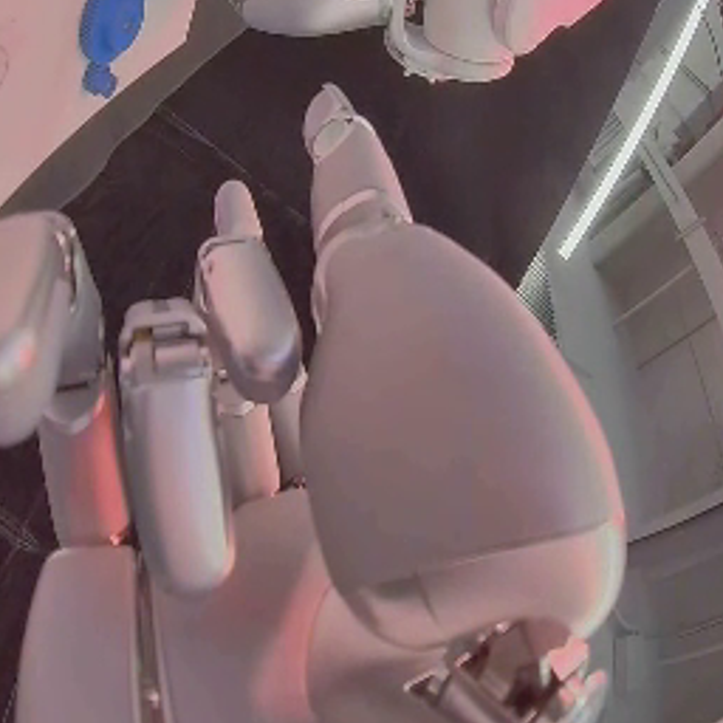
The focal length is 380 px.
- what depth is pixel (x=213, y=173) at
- 83.5 cm
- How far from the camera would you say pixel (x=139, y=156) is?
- 72.4 cm
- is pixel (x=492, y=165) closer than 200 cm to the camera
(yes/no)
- Yes
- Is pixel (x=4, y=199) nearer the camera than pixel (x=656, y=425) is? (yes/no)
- Yes
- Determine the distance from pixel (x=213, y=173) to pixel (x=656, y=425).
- 280.7 cm
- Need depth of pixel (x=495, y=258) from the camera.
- 124.9 cm
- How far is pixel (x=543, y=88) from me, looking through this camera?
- 97.0 cm
